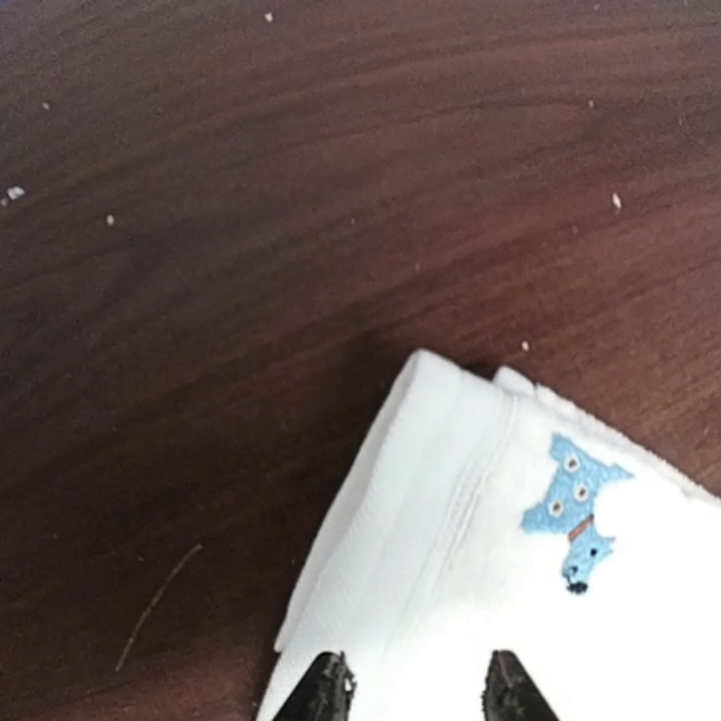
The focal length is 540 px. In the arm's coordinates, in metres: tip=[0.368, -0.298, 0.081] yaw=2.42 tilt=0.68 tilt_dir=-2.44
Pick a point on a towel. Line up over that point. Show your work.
Towel: pixel (497, 520)
Where the gripper would land: (393, 628)
Gap right in the picture ≈ 0.030 m
Gap up in the picture ≈ 0.031 m
Picture right, in the arm's axes = (cos(yaw), sin(yaw)) = (cos(2.42), sin(2.42)) = (-0.751, 0.661)
Picture up, in the arm's axes = (-sin(yaw), cos(yaw)) = (-0.661, -0.751)
Move = gap right * picture right + gap up * picture up = 0.030 * (-0.751, 0.661) + 0.031 * (-0.661, -0.751) = (-0.043, -0.003) m
Goal = tip + move = (0.368, -0.298) + (-0.043, -0.003) = (0.325, -0.301) m
Length of the move = sqrt((-0.043)^2 + (-0.003)^2) = 0.043 m
Lined up before moving (within 0.02 m)? 0.043 >= 0.02, so no
